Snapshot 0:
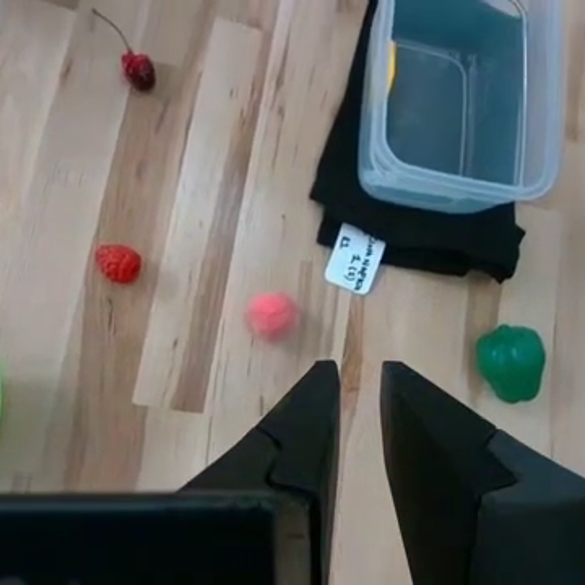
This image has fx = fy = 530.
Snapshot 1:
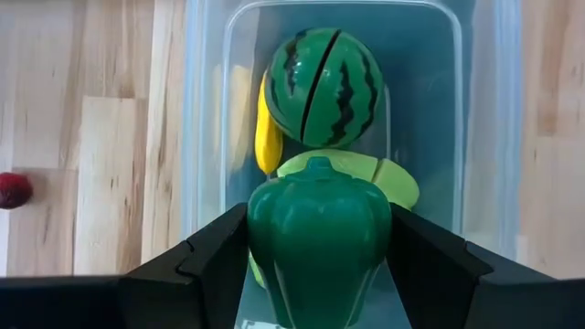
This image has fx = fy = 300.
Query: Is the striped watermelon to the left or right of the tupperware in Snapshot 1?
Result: left
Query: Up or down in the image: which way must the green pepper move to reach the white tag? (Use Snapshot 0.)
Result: up
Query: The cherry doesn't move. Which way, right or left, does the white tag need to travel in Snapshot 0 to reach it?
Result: left
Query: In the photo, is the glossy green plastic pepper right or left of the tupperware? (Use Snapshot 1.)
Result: left
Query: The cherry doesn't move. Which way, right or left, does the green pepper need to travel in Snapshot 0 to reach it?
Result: left
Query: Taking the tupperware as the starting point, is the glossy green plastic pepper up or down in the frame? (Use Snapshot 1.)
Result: down
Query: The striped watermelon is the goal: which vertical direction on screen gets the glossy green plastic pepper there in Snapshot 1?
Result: up
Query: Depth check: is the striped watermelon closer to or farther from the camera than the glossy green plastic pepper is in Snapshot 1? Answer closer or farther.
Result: farther
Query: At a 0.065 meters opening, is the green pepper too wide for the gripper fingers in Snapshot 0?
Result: no
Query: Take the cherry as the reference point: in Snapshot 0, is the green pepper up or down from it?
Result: down
